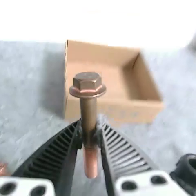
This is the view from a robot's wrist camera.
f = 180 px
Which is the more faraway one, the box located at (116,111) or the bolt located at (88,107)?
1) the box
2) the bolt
1) the box
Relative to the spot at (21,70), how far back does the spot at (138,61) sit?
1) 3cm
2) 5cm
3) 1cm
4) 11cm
2) 5cm
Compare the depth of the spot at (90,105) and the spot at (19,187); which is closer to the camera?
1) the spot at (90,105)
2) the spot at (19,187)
2) the spot at (19,187)
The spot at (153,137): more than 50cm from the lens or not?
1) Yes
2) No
2) No
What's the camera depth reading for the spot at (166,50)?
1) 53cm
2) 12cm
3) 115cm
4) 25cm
1) 53cm
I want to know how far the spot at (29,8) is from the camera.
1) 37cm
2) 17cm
1) 37cm
